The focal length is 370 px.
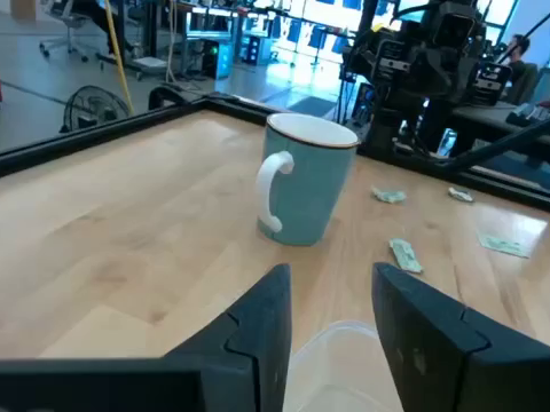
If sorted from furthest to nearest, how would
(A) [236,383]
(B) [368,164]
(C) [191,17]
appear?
1. (C) [191,17]
2. (B) [368,164]
3. (A) [236,383]

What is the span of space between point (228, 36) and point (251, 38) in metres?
0.415

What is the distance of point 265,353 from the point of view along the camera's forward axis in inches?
2.52

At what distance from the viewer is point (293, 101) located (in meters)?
4.671

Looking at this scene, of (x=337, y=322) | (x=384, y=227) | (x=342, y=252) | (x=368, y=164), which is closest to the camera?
(x=337, y=322)

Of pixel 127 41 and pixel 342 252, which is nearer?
pixel 342 252

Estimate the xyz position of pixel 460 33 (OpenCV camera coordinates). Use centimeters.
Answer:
(25.1, -23.4, 48.8)

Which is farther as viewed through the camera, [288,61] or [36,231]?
[288,61]

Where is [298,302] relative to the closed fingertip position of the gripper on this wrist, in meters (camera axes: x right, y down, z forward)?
(0.004, 0.063, 0.209)

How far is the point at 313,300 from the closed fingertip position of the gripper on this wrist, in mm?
223

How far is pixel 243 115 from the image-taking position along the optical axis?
2.525ft

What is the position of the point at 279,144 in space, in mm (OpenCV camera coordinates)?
(4, -57, 345)

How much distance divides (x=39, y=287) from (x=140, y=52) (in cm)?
546.7

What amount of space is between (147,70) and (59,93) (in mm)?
1406

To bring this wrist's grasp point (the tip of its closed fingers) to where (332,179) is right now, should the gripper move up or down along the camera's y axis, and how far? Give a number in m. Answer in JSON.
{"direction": "up", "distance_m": 0.046}

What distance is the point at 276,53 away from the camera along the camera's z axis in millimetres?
5565

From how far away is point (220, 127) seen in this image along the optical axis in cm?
69.3

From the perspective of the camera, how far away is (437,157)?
0.719 meters

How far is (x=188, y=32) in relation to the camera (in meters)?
4.883

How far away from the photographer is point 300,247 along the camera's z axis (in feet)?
1.289

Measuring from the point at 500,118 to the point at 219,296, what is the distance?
105.3 centimetres

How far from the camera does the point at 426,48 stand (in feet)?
1.697

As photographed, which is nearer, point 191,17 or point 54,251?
point 54,251

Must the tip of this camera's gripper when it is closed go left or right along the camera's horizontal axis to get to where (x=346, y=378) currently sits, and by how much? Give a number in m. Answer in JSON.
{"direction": "right", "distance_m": 0.034}

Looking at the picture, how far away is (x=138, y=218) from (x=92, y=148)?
191 millimetres

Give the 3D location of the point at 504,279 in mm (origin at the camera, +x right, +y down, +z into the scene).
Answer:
(263, 85, 407)

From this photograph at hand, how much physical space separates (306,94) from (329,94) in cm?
38.9
